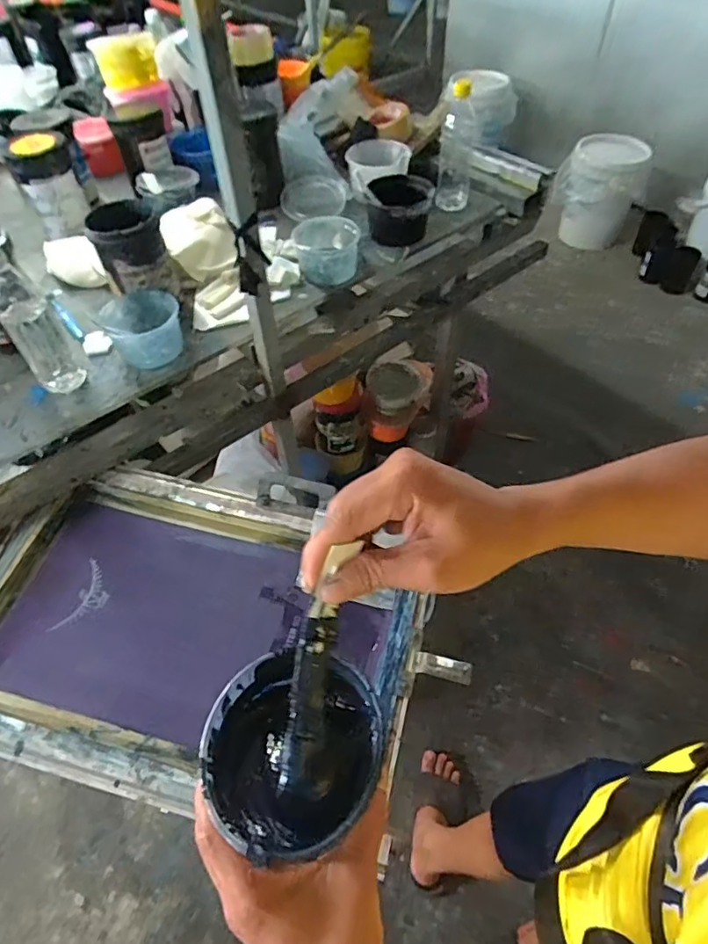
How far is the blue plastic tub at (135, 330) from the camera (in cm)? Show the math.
Opposite edges: (98, 324), (181, 324)
True size ~ 12.9 cm
Size in the image = 181 - 98 = 83 px
Focal length ~ 550 px
Distance = focal length * true size / size in the image = 550 * 12.9 / 83 = 85.5 cm
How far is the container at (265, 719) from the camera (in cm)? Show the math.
Opposite edges: (288, 650), (288, 865)
True size ~ 14.0 cm
Size in the image = 865 - 650 = 215 px
Distance = focal length * true size / size in the image = 550 * 14.0 / 215 = 35.8 cm
